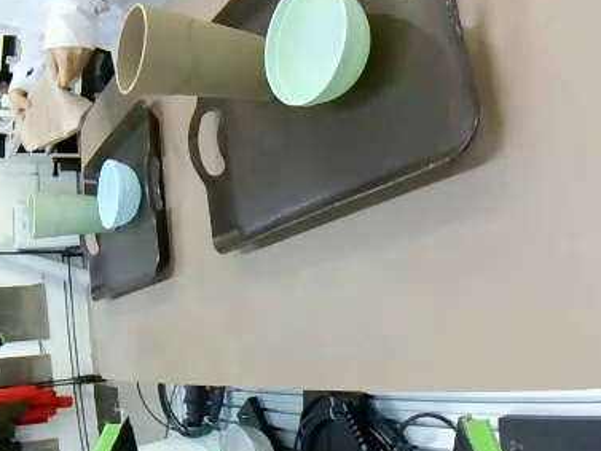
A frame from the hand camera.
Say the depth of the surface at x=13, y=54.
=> Approx. 286.2 cm
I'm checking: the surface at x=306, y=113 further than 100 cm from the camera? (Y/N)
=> N
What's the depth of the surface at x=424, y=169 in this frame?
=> Approx. 42.8 cm
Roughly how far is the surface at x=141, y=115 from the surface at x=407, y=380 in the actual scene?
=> Approx. 65.8 cm
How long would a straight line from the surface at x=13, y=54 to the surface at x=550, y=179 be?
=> Approx. 319.7 cm
